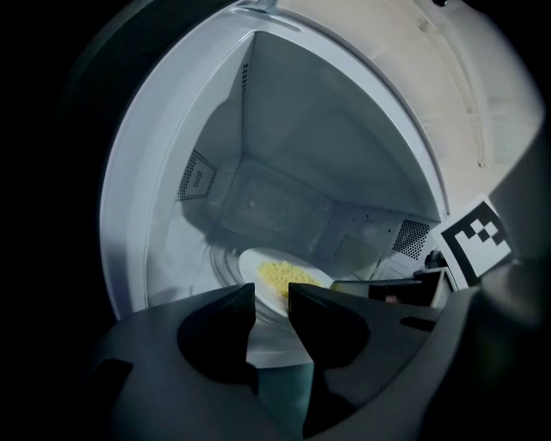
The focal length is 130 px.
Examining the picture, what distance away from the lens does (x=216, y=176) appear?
0.221m

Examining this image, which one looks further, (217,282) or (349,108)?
(217,282)

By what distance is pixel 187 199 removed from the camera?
0.136 metres

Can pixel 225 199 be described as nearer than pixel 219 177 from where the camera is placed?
No

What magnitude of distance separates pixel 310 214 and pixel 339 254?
132 millimetres

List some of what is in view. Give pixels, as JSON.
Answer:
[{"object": "white plate", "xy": [252, 263]}]

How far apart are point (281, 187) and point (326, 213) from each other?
15.4 centimetres

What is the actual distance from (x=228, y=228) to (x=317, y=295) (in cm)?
26.8

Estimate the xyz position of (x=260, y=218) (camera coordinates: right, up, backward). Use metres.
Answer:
(-0.038, 0.006, -0.331)

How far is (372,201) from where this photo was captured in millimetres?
213

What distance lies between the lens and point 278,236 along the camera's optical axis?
1.156 ft

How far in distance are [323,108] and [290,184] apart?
250 millimetres

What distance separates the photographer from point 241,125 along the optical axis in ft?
0.405

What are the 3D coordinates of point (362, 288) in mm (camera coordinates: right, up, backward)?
(82, -63, -100)

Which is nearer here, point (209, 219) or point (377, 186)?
point (377, 186)

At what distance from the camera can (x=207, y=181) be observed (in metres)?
0.188

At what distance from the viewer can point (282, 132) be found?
5.17 inches

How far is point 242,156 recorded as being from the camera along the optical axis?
24.9 cm
